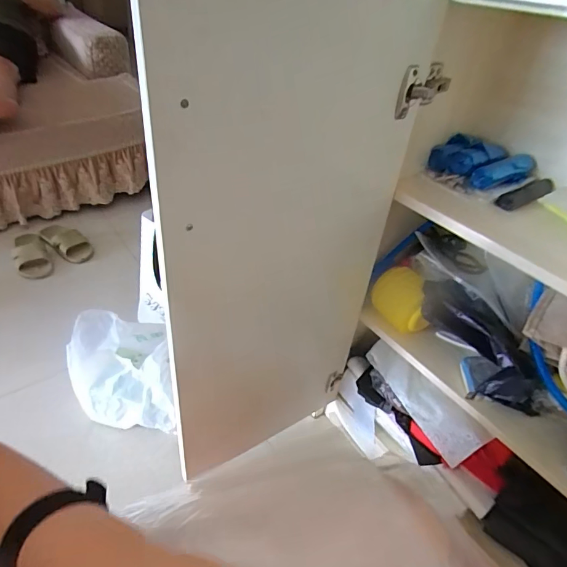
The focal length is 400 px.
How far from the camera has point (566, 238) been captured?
53.3cm

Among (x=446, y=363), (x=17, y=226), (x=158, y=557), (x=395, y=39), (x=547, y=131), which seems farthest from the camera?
(x=17, y=226)

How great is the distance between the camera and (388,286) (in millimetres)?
731

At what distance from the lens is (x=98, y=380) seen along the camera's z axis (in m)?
0.877

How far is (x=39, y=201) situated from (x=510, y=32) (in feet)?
5.633

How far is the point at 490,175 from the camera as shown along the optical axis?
0.582 m

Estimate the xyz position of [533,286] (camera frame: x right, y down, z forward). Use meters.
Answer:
(0.385, 0.004, 0.630)

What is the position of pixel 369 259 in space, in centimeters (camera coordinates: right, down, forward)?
(13.6, -3.9, 63.8)

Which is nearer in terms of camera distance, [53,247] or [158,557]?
[158,557]

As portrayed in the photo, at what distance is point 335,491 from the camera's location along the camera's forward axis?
0.388 meters

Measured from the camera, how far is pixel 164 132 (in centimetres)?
40.3

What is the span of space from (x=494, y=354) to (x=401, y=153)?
0.343 meters

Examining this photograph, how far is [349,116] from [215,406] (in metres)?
0.500

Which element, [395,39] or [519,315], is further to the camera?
[519,315]

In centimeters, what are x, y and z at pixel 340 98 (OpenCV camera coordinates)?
(5.5, -17.9, 38.3)

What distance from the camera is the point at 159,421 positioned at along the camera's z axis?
2.910 ft

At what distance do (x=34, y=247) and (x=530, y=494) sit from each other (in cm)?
158.1

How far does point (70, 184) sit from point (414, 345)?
1572 millimetres

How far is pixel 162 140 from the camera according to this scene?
1.360 feet

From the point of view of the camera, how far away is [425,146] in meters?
0.622

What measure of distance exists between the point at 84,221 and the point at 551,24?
5.386ft

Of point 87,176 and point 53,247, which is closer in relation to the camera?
point 53,247

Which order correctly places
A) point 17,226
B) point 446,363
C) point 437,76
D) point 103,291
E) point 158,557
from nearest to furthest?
point 158,557 → point 437,76 → point 446,363 → point 103,291 → point 17,226
